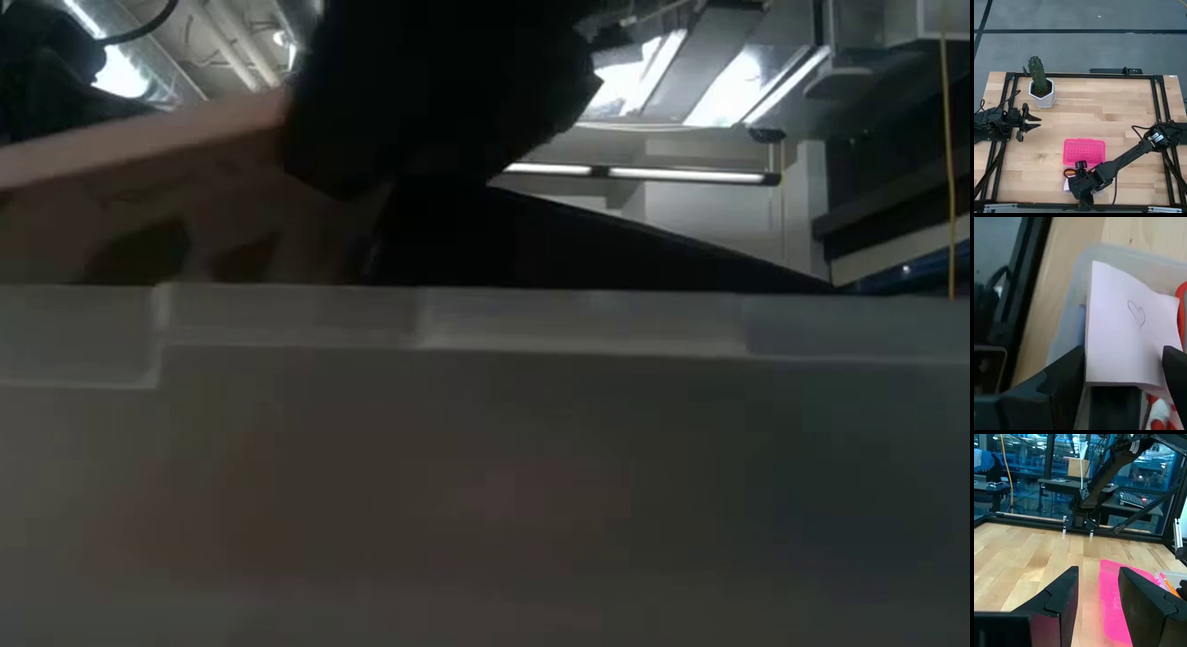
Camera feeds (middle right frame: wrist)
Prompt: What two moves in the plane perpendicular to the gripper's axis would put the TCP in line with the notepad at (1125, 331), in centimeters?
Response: left by 0.1, up by 1.2

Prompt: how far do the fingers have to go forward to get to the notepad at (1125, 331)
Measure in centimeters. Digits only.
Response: 0.7

